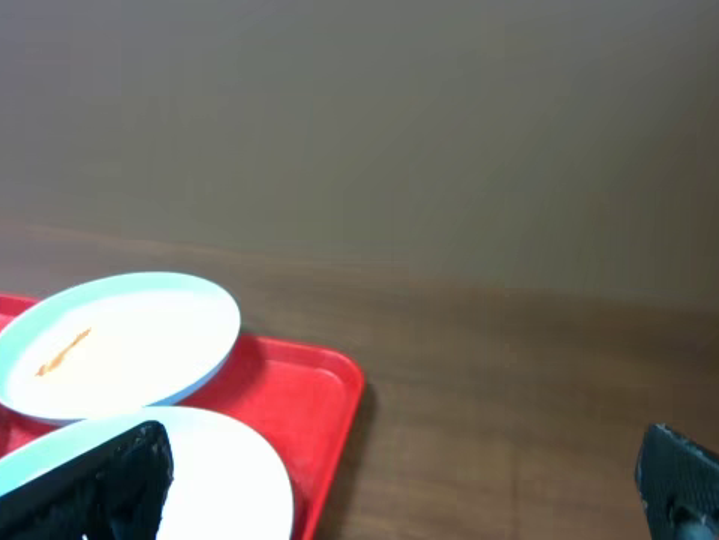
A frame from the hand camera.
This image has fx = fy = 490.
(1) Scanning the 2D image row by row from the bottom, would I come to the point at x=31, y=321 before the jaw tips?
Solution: No.
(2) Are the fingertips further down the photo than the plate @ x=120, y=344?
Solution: Yes.
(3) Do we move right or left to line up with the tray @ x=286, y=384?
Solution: Left.
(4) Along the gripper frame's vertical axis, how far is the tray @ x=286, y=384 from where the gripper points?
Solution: 0.183m down.
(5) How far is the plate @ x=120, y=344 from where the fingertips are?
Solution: About 0.405m.
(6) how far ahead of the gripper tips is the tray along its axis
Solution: About 0.252m.
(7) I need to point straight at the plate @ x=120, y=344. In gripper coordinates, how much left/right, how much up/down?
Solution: 0.247m left, then 0.161m down.
